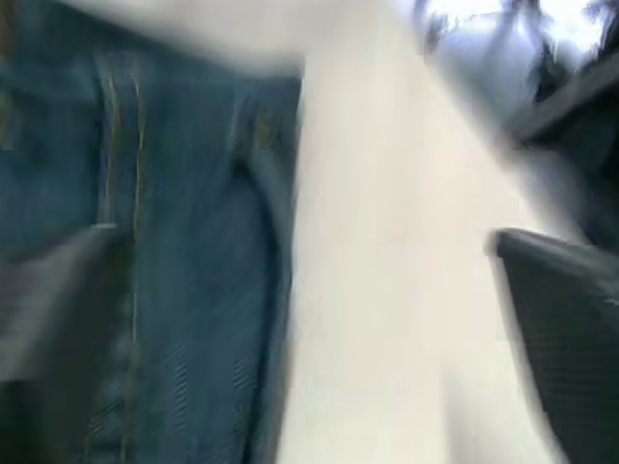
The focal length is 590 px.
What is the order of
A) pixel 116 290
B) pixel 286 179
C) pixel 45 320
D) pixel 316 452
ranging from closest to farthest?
pixel 45 320
pixel 116 290
pixel 316 452
pixel 286 179

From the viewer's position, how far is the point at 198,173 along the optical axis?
7.07 inches

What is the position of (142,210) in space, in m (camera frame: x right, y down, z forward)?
(-0.048, -0.006, 0.166)

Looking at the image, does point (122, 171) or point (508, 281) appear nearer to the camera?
point (508, 281)

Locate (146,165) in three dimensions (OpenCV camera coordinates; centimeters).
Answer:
(-4.9, -2.0, 17.5)

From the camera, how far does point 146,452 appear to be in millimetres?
123

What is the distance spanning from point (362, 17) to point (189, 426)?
21.2 centimetres

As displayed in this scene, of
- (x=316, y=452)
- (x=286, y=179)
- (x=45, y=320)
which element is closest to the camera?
(x=45, y=320)

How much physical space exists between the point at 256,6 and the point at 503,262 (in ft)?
0.667

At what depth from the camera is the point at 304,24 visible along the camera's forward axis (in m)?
0.263

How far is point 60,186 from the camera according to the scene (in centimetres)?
16.3

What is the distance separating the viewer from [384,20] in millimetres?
279

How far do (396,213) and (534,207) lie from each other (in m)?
0.058

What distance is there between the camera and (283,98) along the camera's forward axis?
221mm

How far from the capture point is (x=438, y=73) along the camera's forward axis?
10.34 inches

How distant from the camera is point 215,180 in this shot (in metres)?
0.180

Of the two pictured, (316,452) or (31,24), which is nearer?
(316,452)

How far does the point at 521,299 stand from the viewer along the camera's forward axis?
96mm

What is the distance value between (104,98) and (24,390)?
143mm

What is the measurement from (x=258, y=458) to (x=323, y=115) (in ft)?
0.440

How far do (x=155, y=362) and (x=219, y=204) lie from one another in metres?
0.056

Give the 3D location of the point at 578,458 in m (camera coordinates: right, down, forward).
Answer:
(0.035, 0.030, 0.079)

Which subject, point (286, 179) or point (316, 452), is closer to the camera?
point (316, 452)
